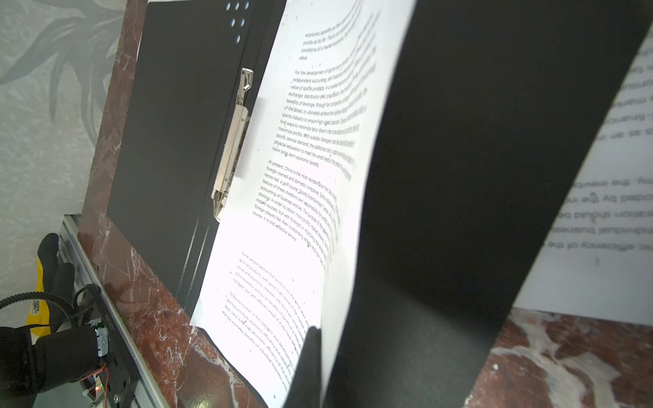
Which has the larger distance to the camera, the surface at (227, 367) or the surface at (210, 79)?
The surface at (210, 79).
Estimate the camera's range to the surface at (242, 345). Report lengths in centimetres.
About 20.1 centimetres.
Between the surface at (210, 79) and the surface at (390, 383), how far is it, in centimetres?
About 29.8 centimetres.
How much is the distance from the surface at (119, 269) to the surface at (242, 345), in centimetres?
About 27.0 centimetres.
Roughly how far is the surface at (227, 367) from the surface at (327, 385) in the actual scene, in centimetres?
About 19.6 centimetres.
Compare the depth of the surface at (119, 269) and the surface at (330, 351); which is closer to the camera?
The surface at (330, 351).
